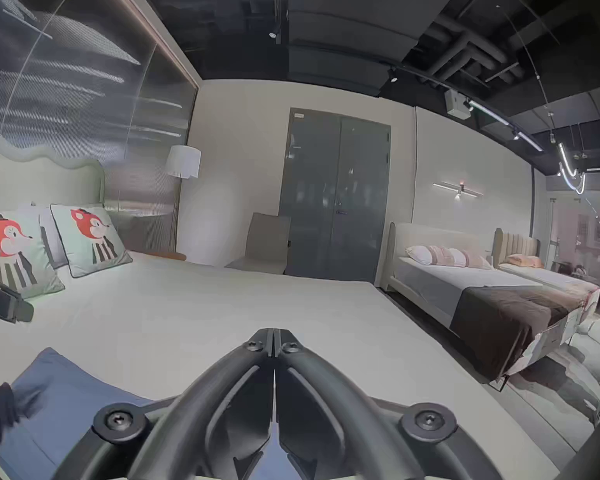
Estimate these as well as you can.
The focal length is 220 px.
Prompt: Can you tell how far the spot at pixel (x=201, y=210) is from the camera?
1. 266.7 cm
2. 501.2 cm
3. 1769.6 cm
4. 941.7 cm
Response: 1

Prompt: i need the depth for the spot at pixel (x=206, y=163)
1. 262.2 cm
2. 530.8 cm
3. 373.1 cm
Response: 1

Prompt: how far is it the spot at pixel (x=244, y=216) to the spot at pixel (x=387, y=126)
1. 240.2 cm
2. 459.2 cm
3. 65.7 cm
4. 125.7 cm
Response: 1

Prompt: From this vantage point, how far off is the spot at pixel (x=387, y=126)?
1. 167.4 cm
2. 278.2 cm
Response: 2

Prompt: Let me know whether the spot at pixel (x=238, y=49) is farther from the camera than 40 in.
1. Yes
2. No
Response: 1

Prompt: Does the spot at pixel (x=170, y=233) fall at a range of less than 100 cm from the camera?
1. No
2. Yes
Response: 1

